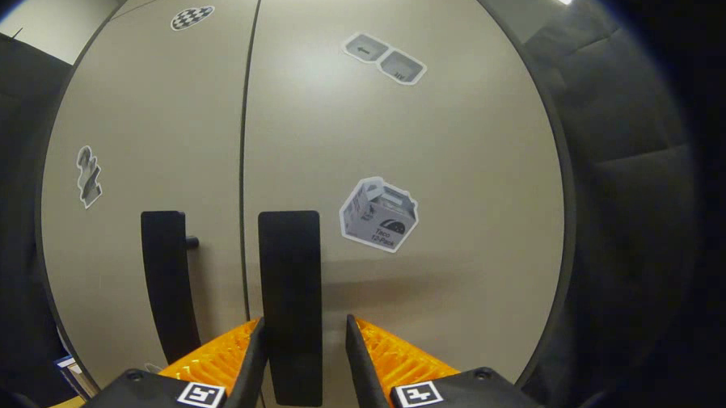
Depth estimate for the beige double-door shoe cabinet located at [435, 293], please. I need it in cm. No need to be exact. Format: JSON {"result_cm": 16}
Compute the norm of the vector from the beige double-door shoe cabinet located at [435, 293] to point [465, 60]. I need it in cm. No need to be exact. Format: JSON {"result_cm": 20}
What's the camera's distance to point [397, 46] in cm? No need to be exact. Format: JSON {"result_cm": 17}
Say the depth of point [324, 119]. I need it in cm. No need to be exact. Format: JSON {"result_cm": 16}
